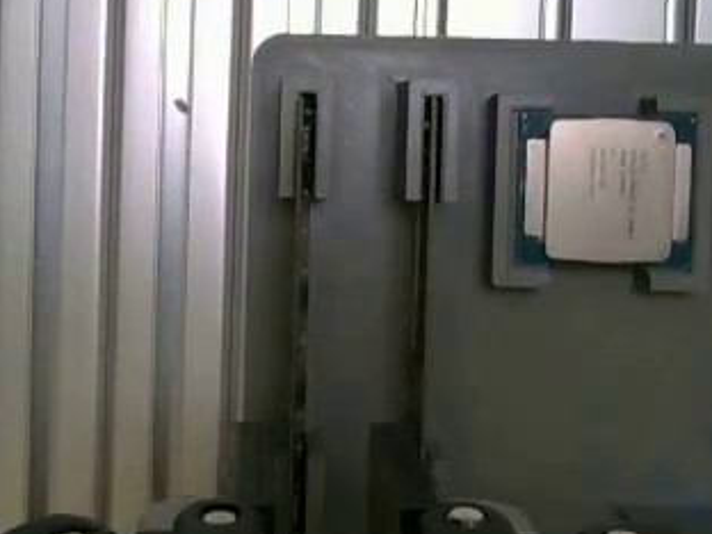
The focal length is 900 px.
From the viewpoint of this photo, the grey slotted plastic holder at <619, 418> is 29.6 centimeters away.
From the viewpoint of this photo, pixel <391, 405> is 28.9 centimeters away.
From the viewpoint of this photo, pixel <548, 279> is 27.9 centimeters away.
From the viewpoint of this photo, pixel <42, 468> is 29.1 centimeters away.
